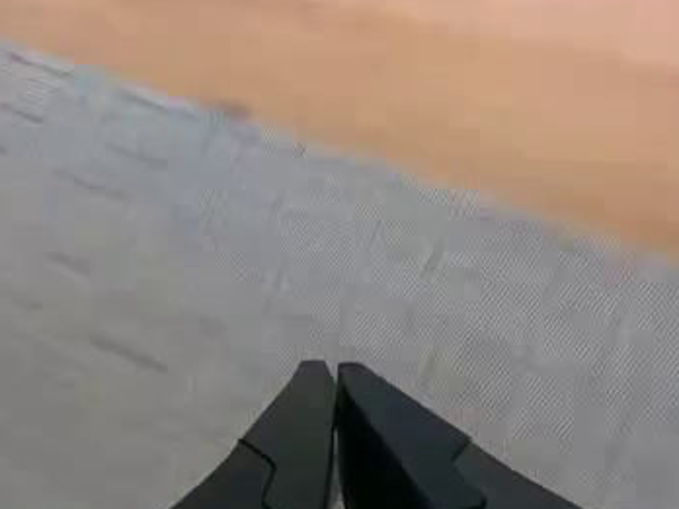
If you measured from the camera, would pixel (45, 12) or pixel (564, 357) be closer?
Pixel (564, 357)
Report the point-to-point distance between the mat at (59, 250) and pixel (170, 164). (in meters)
0.051 m
Distance of the mat at (59, 250) from the lens? (in meters)
0.225 m
What's the 3D distance pixel (45, 12) to pixel (211, 340)? (in meters)
0.153 m
From this vantage point, how far off is pixel (170, 164)? (in meters)
0.226 m
Does the gap between the lens and pixel (408, 266) exceed 0.37 m? True or false?
False
